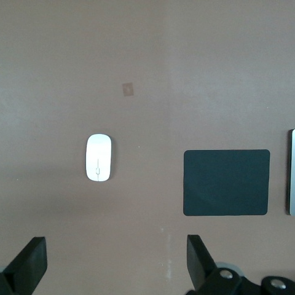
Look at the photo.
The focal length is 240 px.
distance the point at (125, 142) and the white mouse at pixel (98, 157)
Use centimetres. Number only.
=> 7.4
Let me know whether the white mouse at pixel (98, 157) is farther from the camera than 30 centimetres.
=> Yes.
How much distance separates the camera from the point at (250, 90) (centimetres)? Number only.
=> 57.5
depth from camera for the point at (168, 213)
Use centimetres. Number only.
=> 58.9
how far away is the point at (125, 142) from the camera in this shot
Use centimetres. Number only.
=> 57.1
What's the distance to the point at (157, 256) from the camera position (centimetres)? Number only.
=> 59.7
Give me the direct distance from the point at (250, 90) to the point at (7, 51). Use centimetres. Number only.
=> 58.2
